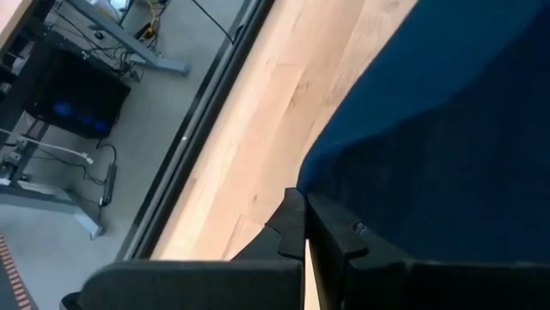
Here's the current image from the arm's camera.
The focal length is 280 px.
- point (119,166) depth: 2.00 meters
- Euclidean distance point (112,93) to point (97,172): 0.62 meters
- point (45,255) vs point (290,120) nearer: point (290,120)
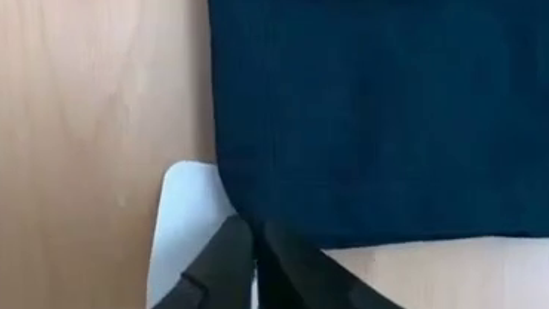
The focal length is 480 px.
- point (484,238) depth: 0.15 meters
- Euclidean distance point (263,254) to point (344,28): 0.07 meters
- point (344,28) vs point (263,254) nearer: point (263,254)
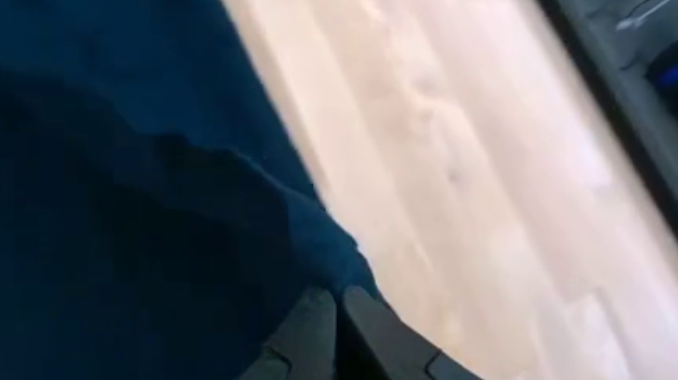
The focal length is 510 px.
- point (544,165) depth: 0.42 meters
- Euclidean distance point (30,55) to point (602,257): 0.41 meters
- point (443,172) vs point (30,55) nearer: point (30,55)
